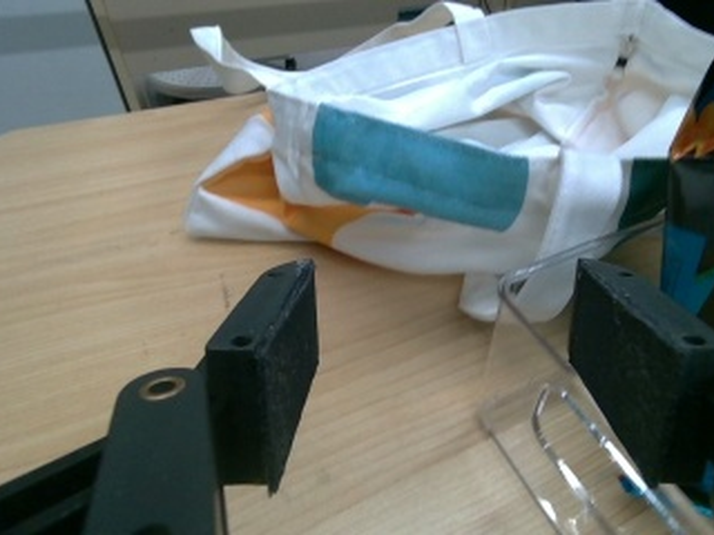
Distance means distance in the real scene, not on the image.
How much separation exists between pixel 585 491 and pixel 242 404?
17.2 cm

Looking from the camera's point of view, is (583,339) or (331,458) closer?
(583,339)

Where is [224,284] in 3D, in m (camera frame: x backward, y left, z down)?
(-0.285, 0.076, 0.010)

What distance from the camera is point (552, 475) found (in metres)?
0.19

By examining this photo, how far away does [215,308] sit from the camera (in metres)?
0.27

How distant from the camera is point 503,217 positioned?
0.20 m

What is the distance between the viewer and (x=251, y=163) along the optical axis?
296mm

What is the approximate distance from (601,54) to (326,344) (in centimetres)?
30.9

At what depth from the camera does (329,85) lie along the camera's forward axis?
34.5 centimetres

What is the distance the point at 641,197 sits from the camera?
7.74 inches

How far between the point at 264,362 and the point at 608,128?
386mm

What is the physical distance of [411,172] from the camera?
19.7 centimetres

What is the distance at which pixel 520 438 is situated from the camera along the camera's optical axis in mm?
203

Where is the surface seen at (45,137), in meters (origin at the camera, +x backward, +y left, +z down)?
(-0.433, 0.264, -0.111)

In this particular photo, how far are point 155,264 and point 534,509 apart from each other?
0.24 m

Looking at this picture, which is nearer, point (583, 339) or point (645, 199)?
point (583, 339)

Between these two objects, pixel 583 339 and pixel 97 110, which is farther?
pixel 97 110

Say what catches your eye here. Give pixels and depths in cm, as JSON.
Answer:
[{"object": "tote", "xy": [425, 168], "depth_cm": 19.5}]
